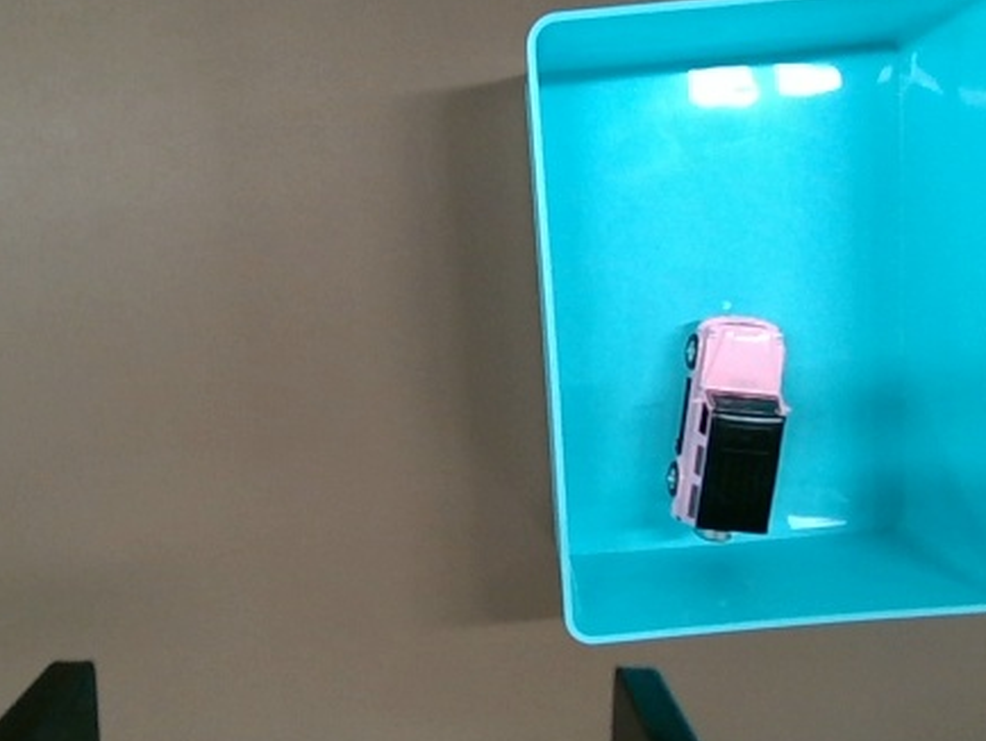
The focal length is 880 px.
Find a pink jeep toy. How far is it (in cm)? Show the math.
Position in the image: (730, 430)
Edges: (682, 422), (779, 436)
Size in pixels = √((779 - 682)² + (436 - 422)²) = 98 px
Actual size ≈ 5.4 cm
Depth = focal length × actual size / size in pixels = 880 × 5.4 / 98 = 48.5 cm
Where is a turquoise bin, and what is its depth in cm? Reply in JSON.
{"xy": [807, 160], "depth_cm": 51.8}
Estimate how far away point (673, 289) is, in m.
0.532
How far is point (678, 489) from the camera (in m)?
0.528
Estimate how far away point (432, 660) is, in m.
0.570
